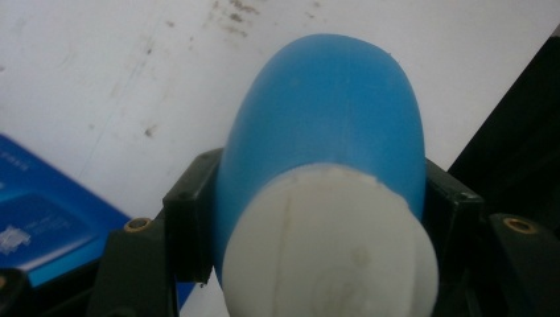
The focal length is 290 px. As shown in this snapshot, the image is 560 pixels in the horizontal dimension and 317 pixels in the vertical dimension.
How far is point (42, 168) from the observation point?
10.68 inches

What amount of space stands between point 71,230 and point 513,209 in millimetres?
484

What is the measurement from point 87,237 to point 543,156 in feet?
1.625

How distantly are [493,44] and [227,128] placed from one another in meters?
0.247

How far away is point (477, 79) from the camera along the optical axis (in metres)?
0.253

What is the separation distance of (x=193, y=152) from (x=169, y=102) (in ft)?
0.170

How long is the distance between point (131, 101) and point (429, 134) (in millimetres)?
281

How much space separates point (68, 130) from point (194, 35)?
0.513 ft

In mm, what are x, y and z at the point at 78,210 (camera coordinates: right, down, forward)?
(-178, 46, 252)

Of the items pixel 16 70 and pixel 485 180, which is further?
pixel 485 180

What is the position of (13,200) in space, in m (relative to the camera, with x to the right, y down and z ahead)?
(-0.206, 0.032, 0.220)

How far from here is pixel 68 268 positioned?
0.200 m

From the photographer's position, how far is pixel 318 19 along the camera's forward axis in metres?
0.252

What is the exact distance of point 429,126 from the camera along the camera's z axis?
0.860 feet

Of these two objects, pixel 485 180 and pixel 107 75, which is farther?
pixel 485 180

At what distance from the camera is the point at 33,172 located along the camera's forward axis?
259mm

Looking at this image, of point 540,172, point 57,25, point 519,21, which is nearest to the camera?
point 519,21

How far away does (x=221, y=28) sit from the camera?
0.258 meters

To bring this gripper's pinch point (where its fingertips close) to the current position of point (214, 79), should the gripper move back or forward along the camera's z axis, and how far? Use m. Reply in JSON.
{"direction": "forward", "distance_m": 0.151}

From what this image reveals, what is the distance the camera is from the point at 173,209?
72mm

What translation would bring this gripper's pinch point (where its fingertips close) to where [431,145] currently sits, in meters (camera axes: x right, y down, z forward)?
(0.130, -0.019, 0.151)

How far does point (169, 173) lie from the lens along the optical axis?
0.280 m

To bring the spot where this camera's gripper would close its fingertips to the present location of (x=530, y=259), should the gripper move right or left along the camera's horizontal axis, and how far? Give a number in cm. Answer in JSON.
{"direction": "right", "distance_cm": 4.2}

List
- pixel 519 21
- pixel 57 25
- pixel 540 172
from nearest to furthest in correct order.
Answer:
pixel 519 21, pixel 57 25, pixel 540 172

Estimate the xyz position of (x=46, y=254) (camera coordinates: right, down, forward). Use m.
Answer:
(-0.164, 0.067, 0.199)

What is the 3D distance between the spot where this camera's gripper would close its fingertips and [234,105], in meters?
0.172

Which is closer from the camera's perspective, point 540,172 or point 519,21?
point 519,21
